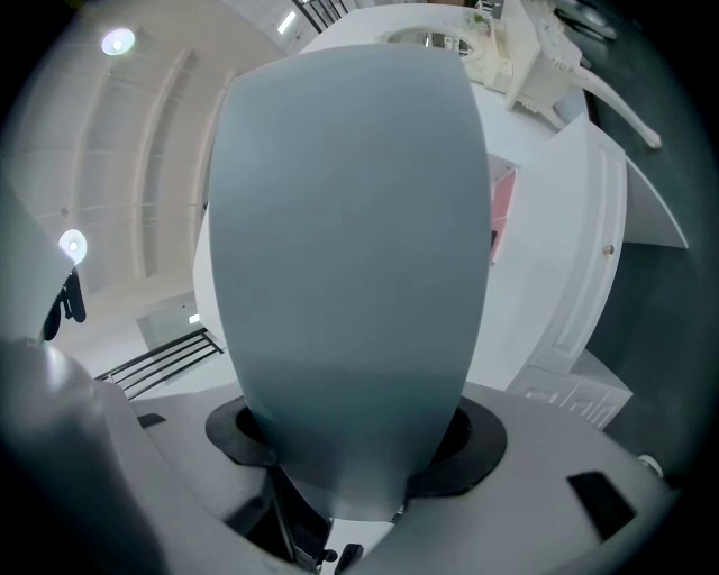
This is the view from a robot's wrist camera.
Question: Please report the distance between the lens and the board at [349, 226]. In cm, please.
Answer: around 3.6 cm

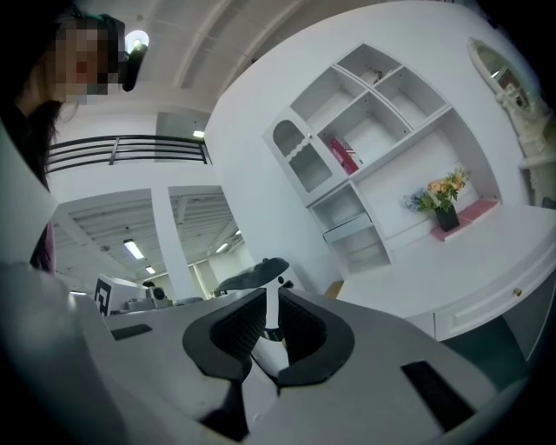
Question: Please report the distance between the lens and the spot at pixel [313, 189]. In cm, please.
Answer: around 74.2 cm

